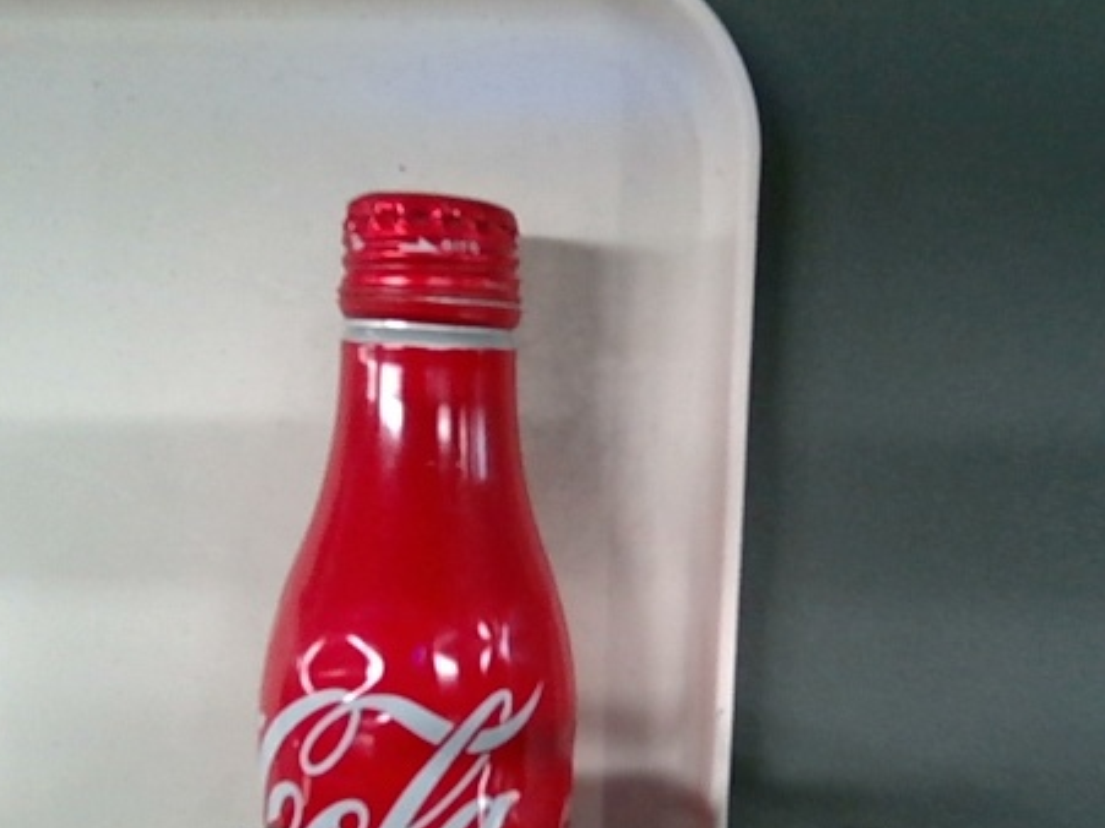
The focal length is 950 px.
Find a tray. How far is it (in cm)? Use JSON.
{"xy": [62, 304], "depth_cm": 18.4}
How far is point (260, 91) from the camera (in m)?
0.18
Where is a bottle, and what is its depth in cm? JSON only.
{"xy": [422, 672], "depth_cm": 13.2}
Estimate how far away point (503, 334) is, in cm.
14.2
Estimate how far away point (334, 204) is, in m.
0.18
